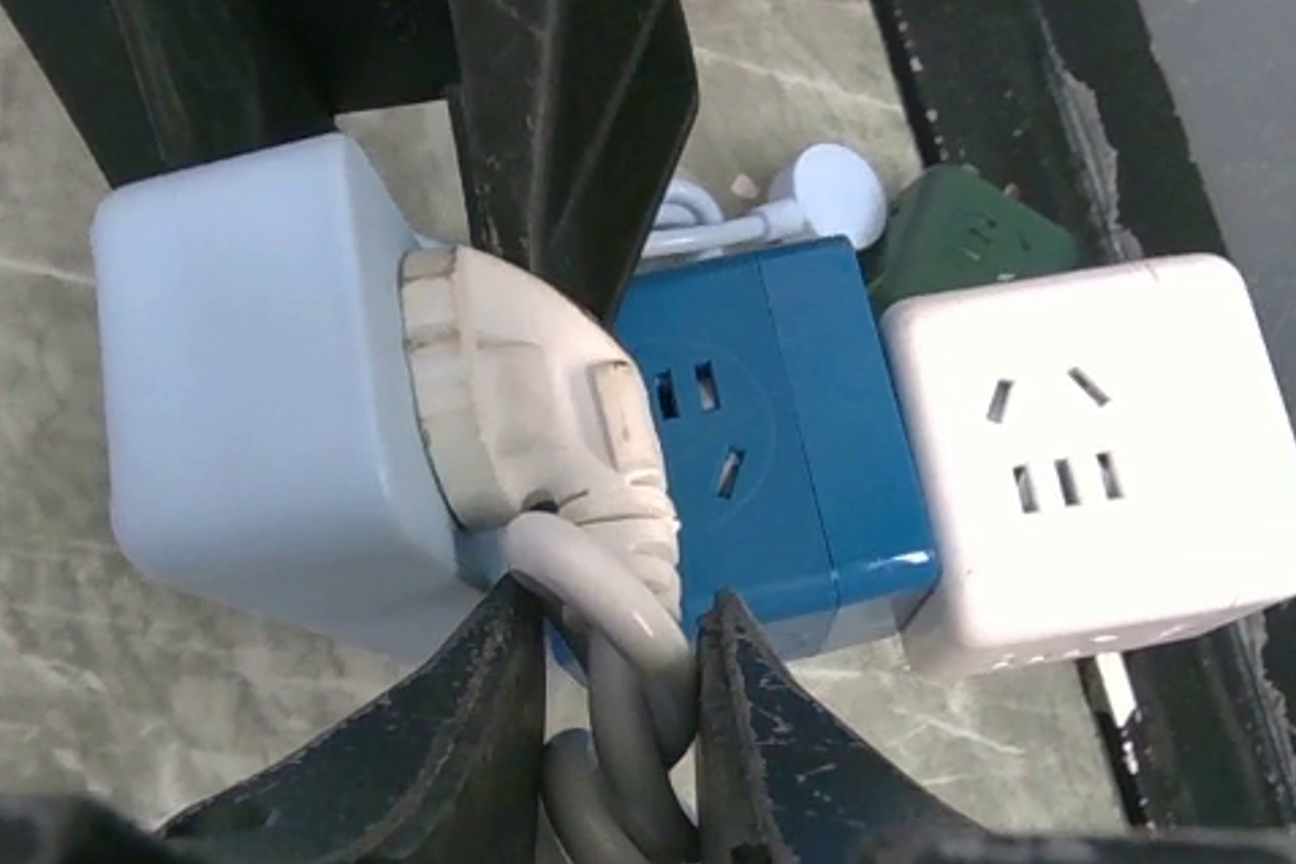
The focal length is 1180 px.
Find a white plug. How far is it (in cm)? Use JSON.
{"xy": [1126, 520], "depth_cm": 17.1}
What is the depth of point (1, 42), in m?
0.340
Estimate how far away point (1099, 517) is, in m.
0.171
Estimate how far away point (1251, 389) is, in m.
0.172
